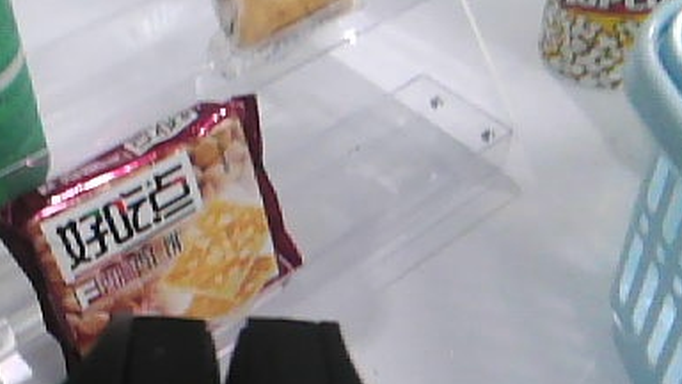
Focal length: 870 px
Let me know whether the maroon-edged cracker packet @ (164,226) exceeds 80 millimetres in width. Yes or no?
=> yes
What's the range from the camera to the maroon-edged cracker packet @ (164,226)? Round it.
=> 42 centimetres
